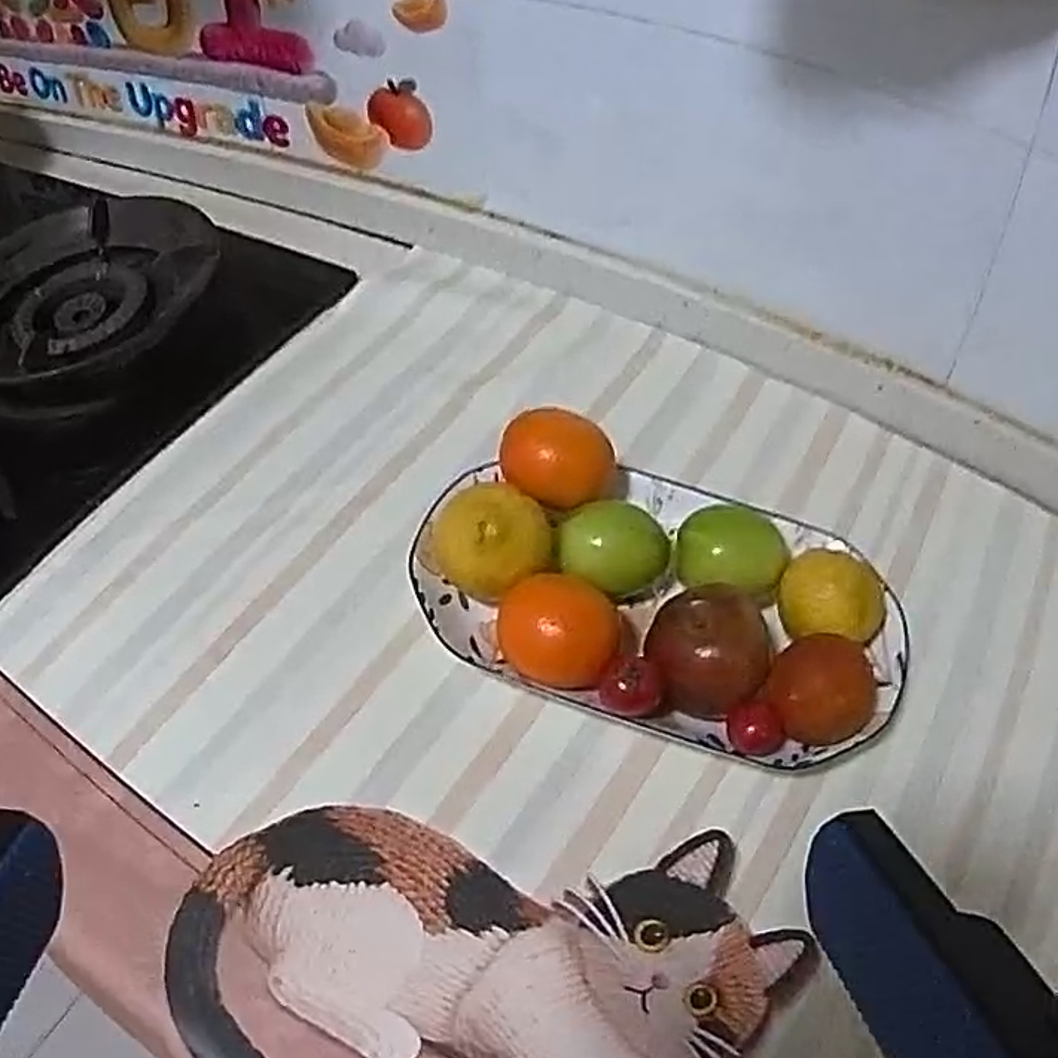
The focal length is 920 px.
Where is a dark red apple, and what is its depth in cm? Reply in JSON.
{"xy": [707, 645], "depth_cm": 41.7}
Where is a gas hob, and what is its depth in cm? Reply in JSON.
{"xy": [23, 374], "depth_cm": 60.1}
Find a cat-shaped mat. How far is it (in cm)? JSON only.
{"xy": [484, 947], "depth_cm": 39.4}
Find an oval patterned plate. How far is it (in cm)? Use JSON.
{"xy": [889, 694], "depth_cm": 42.8}
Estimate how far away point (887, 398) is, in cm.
56.3
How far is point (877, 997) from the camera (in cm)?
8.8
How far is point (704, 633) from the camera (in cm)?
41.9
